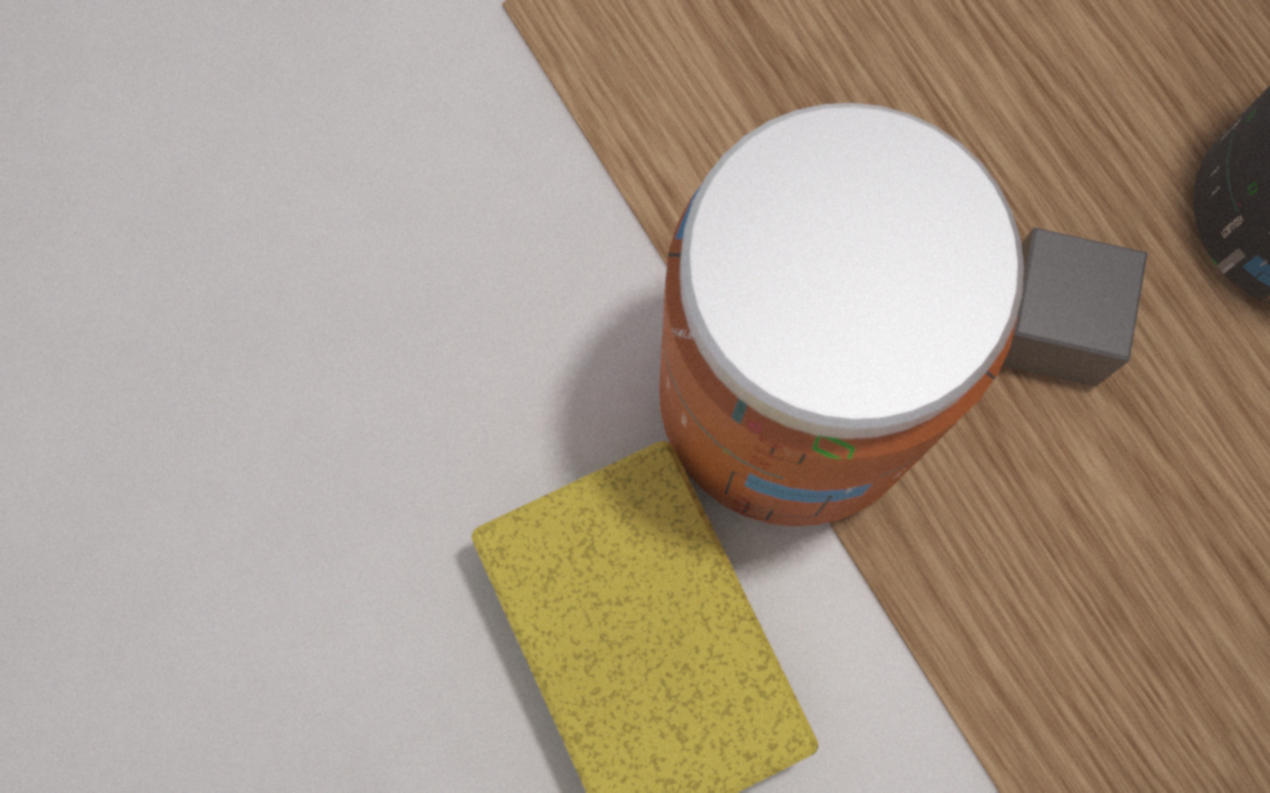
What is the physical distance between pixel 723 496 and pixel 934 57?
6.68 inches

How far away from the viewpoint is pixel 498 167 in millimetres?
483

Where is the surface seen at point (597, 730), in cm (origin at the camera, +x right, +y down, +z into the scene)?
(-1.1, 9.5, 41.4)

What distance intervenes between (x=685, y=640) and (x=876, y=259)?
0.466 feet

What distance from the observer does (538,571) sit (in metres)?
0.424

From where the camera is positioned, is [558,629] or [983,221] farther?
[558,629]

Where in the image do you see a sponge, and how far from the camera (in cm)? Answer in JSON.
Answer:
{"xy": [643, 633], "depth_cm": 42.0}

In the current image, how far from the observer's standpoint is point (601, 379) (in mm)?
467

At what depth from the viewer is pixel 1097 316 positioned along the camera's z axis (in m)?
0.432

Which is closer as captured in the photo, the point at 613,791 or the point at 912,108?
the point at 613,791

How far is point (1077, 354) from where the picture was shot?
1.429 ft

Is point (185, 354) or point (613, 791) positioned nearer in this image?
point (613, 791)

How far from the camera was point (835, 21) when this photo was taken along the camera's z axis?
49.2 cm

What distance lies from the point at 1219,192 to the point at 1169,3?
8.3 cm

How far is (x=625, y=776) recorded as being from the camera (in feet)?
1.349

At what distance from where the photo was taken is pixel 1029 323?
432mm

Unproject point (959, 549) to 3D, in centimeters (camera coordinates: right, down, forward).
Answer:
(10.0, 4.7, 45.1)

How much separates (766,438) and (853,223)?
5.3 cm
